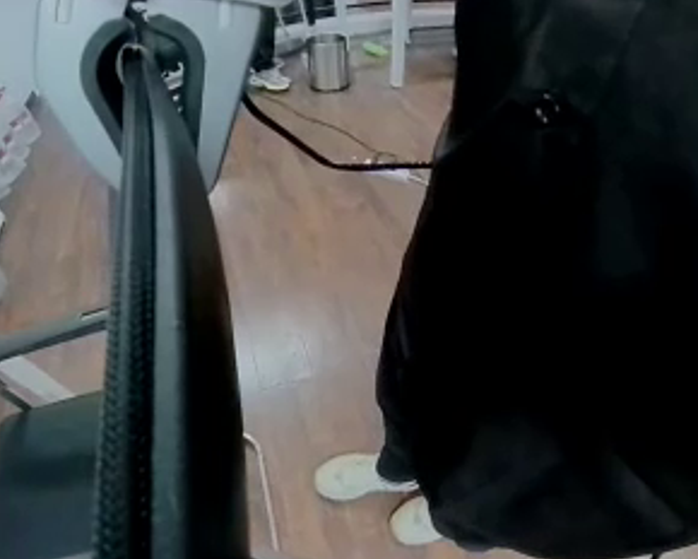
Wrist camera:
larger camera distance the point at x=63, y=230 or the point at x=323, y=352 = point at x=63, y=230
depth of the point at x=280, y=160 (centimeters) = 182.1
the point at x=379, y=66 distance to camera (centimeters) = 258.0
the point at x=376, y=360 → the point at x=66, y=384 length (centimeters) = 112.4
